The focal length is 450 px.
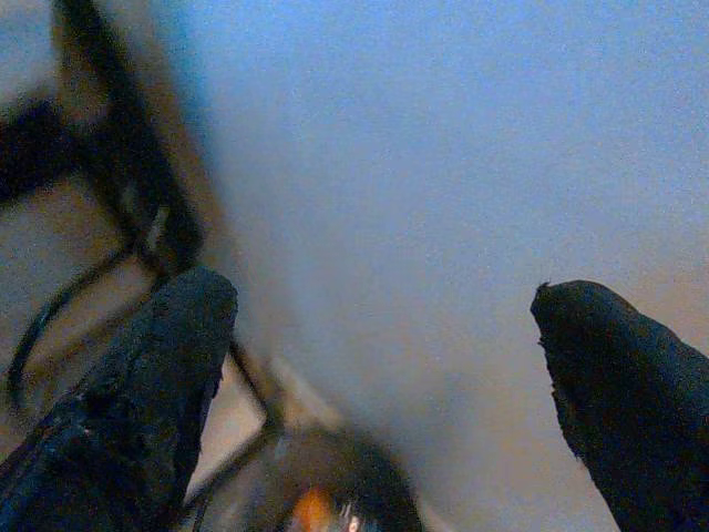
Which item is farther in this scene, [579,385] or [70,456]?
[579,385]

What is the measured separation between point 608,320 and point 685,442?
0.022 metres

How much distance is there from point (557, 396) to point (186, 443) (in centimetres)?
7.3

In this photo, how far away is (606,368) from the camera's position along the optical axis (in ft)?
0.251

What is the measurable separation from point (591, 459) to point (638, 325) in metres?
0.028

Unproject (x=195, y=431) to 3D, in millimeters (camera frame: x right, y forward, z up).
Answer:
(-26, 73, -28)

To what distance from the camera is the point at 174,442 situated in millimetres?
67

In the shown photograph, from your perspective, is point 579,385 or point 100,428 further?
point 579,385

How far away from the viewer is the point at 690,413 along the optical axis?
62 mm

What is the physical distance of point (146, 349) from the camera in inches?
2.68

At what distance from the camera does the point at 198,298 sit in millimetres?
83

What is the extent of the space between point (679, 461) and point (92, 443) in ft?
0.257

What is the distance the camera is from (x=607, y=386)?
0.252 feet

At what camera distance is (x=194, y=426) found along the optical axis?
0.072 metres

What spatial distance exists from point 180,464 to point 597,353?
7.1 cm

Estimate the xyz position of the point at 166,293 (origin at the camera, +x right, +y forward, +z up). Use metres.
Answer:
(-0.034, 0.081, -0.006)

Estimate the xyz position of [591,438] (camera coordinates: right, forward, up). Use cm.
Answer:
(4.4, 8.4, -3.3)

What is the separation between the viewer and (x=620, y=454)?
0.075m

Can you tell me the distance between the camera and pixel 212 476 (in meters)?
0.666

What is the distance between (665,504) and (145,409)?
76 mm
